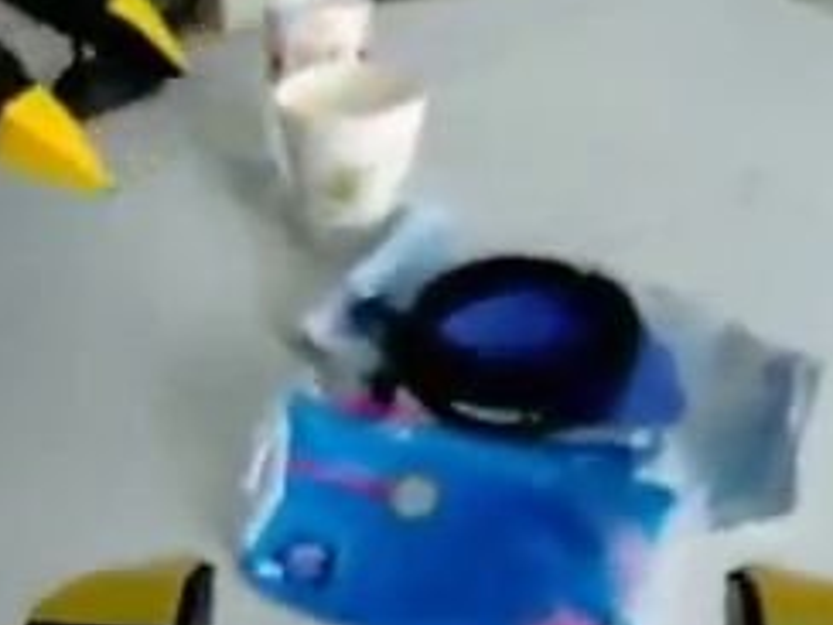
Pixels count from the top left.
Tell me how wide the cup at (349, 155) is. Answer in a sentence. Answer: The cup at (349, 155) is roughly 6 centimeters across.
